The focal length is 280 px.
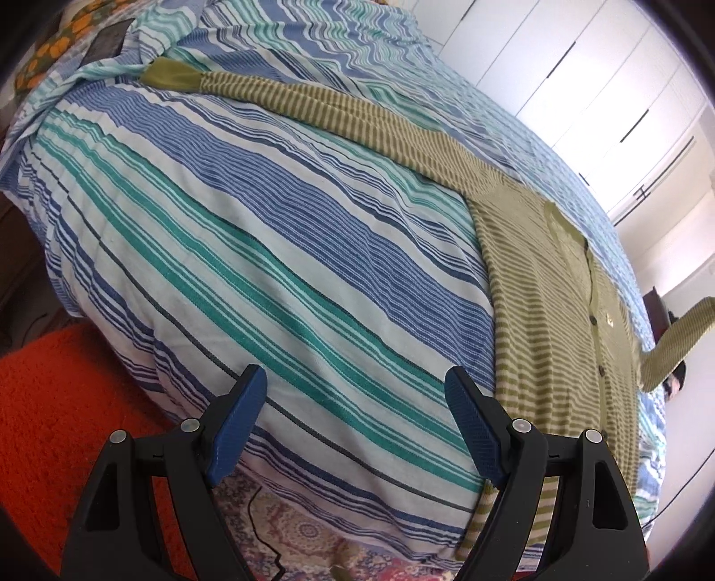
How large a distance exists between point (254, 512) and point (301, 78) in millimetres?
769

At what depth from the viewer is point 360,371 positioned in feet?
0.44

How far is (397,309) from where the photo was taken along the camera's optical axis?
0.528 feet

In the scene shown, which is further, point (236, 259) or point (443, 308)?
point (443, 308)

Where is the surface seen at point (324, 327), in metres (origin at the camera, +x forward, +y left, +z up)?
(0.137, 0.015, -0.017)

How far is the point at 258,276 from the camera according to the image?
0.13m

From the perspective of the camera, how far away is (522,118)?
1.58 meters

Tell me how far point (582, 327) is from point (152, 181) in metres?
0.46

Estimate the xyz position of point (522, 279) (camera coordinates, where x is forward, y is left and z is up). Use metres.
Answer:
(0.242, -0.170, 0.016)

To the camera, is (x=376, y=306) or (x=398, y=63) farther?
(x=398, y=63)

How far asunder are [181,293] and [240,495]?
0.52 m

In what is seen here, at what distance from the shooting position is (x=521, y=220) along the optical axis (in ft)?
1.09

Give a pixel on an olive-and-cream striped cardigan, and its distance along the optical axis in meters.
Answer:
[553,313], 0.242 meters

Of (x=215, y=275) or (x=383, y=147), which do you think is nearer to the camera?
(x=215, y=275)

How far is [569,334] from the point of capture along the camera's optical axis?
0.24 metres

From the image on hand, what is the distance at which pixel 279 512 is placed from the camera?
415 millimetres

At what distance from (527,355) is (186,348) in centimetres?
23.4

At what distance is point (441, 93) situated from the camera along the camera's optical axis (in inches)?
22.22
